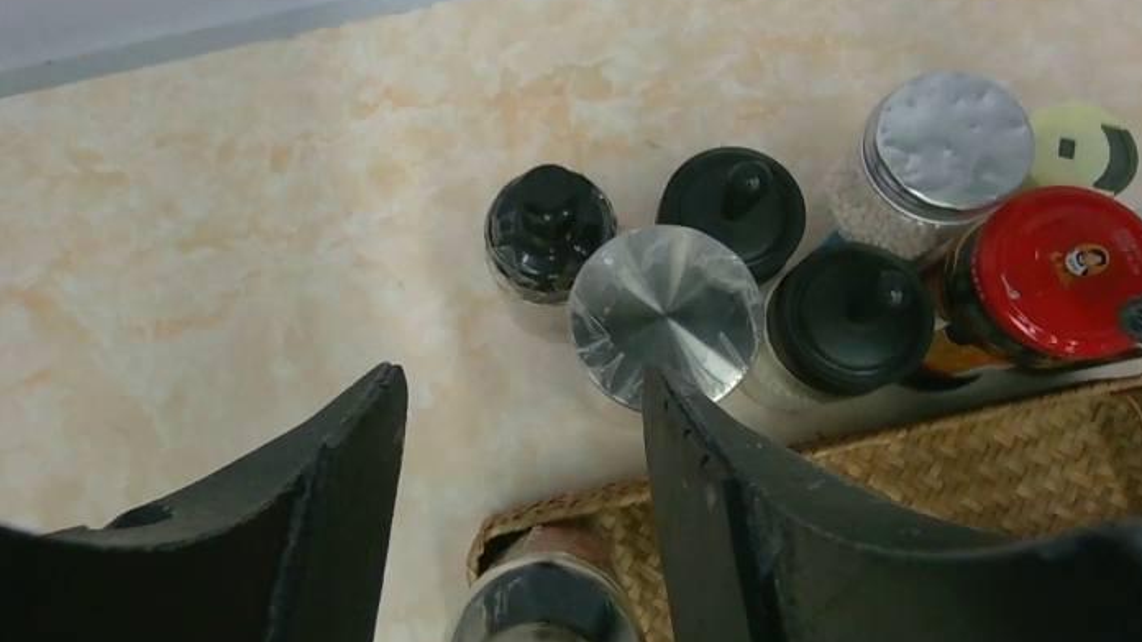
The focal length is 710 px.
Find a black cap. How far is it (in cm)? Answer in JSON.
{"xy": [729, 196], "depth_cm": 28.4}
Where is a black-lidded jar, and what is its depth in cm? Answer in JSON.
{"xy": [552, 217], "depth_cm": 28.2}
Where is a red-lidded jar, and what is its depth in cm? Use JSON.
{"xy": [1039, 273], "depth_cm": 26.0}
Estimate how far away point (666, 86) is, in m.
0.442
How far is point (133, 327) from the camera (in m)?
0.435
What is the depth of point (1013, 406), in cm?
34.2
